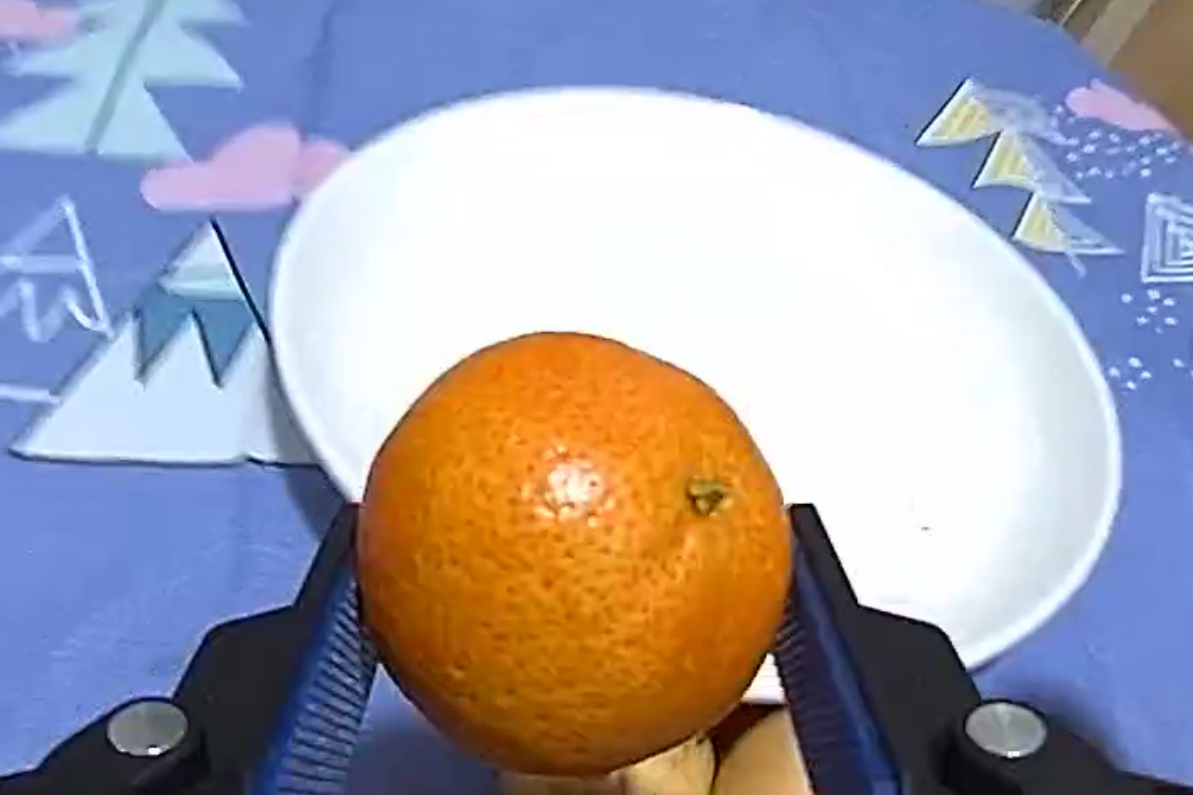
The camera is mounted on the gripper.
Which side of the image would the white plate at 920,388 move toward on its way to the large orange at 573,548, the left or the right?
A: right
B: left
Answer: B
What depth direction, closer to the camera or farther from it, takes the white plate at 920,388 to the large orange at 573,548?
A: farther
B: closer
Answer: B
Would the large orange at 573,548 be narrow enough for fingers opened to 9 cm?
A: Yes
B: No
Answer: A
